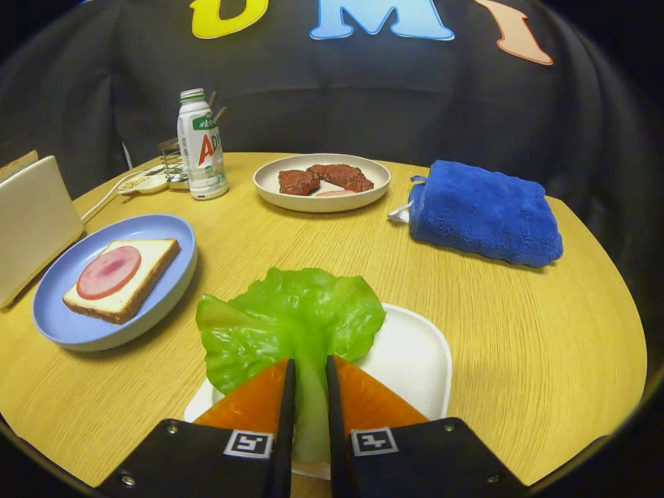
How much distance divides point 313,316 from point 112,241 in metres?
0.27

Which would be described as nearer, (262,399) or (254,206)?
(262,399)

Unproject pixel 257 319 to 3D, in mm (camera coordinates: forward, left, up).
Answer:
(151, 45, -49)

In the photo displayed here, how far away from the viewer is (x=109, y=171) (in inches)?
31.49

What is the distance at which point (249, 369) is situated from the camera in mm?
128

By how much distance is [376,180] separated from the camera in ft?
1.26

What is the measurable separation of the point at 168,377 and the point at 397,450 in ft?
0.52

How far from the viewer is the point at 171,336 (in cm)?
16.7

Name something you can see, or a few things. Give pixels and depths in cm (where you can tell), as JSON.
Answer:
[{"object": "white tray", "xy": [411, 357], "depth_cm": 15.2}, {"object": "power strip", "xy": [144, 180], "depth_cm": 46.6}, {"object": "folded blue towel", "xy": [483, 213], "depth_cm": 23.9}, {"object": "brown slice", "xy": [9, 169]}, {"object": "cream toaster", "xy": [16, 229]}, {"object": "green lettuce leaf", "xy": [288, 322], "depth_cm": 15.3}]

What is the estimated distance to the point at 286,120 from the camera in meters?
0.61

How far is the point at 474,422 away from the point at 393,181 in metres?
0.40

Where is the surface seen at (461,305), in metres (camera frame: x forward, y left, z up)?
(0.190, -0.105, -0.050)

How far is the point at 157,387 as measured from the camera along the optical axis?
0.412 ft

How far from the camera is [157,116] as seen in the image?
26.63 inches

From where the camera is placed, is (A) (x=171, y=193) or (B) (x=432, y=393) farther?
(A) (x=171, y=193)

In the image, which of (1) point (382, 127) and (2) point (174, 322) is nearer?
(2) point (174, 322)

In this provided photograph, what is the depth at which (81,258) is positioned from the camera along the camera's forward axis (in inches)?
8.78
